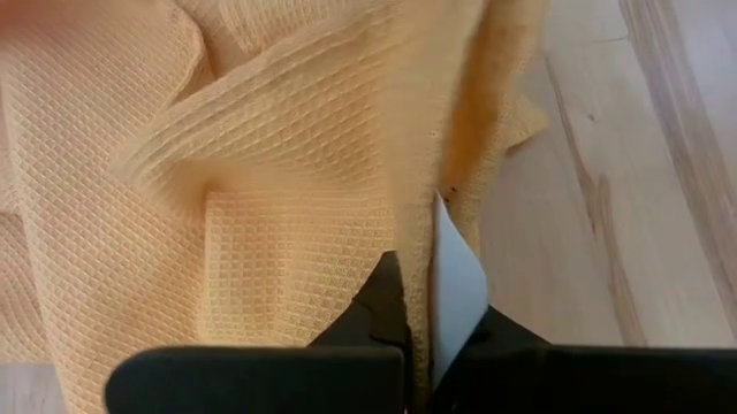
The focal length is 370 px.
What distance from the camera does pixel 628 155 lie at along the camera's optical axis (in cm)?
18.5

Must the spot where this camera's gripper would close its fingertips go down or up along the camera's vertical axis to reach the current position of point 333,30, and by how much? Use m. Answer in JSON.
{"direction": "up", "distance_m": 0.072}

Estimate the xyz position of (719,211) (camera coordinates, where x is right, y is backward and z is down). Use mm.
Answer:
(166, -176, 0)

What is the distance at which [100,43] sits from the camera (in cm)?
18.4

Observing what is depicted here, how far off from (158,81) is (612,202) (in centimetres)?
22.9

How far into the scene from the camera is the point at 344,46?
0.111m

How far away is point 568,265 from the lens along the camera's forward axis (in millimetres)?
175

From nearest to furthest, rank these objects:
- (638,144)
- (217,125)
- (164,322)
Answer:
(217,125), (164,322), (638,144)

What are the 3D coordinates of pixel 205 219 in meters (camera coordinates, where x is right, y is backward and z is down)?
(-0.070, -0.157, 0.003)

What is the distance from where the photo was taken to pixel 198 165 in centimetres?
13.3

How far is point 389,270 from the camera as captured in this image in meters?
0.090

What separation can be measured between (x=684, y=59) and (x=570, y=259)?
12.6cm

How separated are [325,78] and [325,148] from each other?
0.023 meters

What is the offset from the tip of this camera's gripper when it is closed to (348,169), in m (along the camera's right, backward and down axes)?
(-0.018, -0.022, -0.034)

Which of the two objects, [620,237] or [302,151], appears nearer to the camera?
[302,151]

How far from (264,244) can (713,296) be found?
20.1 centimetres

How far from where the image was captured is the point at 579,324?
169 millimetres

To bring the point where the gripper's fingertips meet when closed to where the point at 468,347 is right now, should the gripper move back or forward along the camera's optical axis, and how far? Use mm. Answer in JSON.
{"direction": "back", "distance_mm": 50}

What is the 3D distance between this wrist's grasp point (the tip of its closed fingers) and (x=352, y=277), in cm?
2.7

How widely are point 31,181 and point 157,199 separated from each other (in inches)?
2.72

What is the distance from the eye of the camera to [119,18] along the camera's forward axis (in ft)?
0.619

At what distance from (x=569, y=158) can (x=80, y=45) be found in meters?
0.249

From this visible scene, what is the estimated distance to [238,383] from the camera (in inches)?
1.39

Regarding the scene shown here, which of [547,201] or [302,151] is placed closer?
[302,151]

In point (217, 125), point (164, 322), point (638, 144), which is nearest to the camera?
point (217, 125)

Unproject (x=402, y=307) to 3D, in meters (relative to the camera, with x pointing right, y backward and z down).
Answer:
(0.006, -0.071, 0.018)

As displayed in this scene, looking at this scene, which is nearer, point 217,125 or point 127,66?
point 217,125
